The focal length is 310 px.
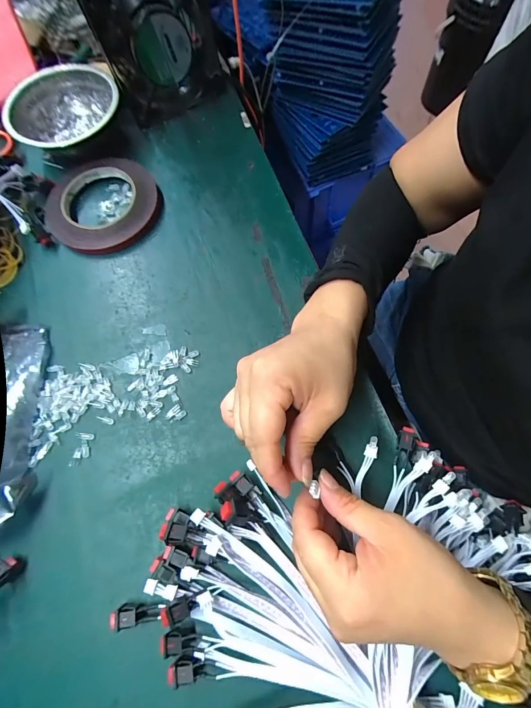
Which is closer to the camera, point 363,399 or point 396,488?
point 396,488

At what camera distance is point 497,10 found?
127.4 centimetres

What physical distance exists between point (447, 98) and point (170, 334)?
6.498 ft

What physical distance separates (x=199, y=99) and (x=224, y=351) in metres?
0.340

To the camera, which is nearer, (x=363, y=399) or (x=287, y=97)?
(x=363, y=399)

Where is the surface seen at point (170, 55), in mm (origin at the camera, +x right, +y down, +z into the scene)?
(-105, -332, 366)

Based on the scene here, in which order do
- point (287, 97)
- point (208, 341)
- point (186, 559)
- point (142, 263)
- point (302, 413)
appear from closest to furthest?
point (302, 413)
point (186, 559)
point (208, 341)
point (142, 263)
point (287, 97)

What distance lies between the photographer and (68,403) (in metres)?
0.290

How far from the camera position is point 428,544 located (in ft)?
0.560

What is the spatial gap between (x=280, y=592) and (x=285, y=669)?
0.051 m

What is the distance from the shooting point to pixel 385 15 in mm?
525

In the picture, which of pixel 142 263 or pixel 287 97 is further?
pixel 287 97

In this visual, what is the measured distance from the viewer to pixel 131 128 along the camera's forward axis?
41.3 cm

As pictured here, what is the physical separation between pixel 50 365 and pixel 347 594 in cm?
30.9

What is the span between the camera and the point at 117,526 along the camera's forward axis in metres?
0.255

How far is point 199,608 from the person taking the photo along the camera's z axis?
0.727ft

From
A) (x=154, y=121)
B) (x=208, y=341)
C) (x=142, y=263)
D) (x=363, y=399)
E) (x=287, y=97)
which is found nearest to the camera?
(x=363, y=399)

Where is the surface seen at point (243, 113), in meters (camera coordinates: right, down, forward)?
(-0.027, -0.303, 0.408)

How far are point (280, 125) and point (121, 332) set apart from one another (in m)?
0.696

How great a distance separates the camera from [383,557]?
0.166 metres

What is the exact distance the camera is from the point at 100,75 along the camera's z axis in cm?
40.0

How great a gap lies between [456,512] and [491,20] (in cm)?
198.4

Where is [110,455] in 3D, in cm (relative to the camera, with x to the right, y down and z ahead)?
(-13.5, 9.0, 27.4)
